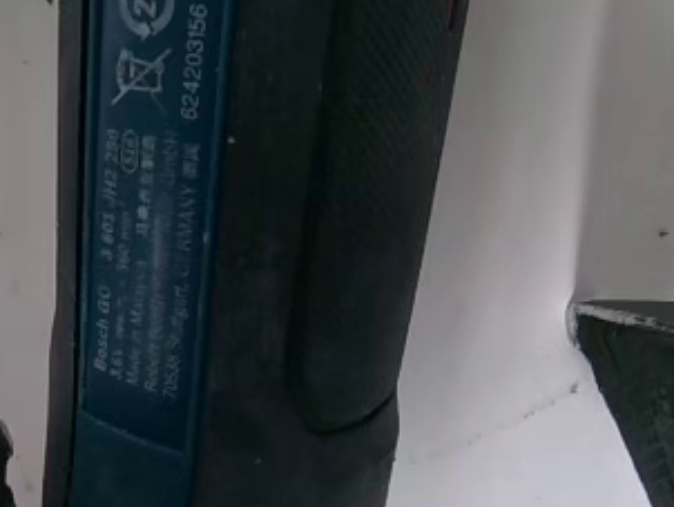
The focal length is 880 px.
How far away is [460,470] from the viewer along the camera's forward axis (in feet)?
0.37

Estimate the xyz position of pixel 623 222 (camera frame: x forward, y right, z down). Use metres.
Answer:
(0.104, 0.033, -0.003)

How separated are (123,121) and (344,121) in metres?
0.02

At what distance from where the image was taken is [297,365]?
0.267 feet

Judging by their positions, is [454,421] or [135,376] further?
[454,421]

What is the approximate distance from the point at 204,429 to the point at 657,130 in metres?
0.06

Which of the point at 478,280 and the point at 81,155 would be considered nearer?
the point at 81,155

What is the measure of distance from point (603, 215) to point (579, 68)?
17 millimetres

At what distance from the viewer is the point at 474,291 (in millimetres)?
107

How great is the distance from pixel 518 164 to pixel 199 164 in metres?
0.04

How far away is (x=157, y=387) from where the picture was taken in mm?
78

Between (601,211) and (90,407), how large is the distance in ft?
0.20

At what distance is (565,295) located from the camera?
107mm

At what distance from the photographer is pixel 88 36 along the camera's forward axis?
7.0 centimetres

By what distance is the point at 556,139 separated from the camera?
0.332 ft

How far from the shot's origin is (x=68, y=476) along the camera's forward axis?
83 millimetres

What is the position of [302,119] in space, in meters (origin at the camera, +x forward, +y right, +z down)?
(0.074, -0.003, -0.011)

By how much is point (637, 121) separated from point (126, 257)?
0.193 ft

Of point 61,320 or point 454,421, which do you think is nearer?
point 61,320

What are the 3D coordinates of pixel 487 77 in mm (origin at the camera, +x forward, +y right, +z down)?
(99, 16, -19)

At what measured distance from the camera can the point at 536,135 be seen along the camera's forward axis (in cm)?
10.1
